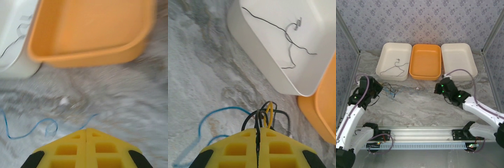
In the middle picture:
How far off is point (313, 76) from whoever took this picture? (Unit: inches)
13.7 in

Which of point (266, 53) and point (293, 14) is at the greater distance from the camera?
Point (293, 14)

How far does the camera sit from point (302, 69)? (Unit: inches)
15.4 in

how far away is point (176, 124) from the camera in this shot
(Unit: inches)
8.7 in

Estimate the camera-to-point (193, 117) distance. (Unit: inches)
9.3 in

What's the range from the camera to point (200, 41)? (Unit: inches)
9.9 in

